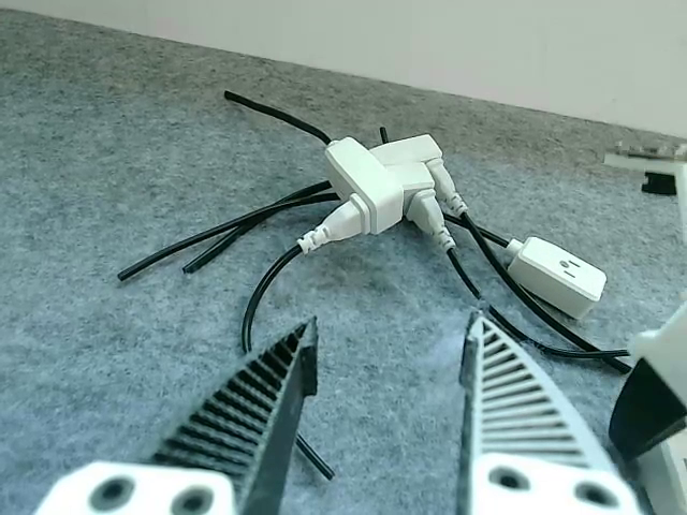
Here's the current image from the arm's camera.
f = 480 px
Does a 6cm opening suffice to grasp the single outlet socket across its width? Return a boolean.

true

Please report the distance between the lens and the single outlet socket. Reply in plain English.

It's 26.3cm away.

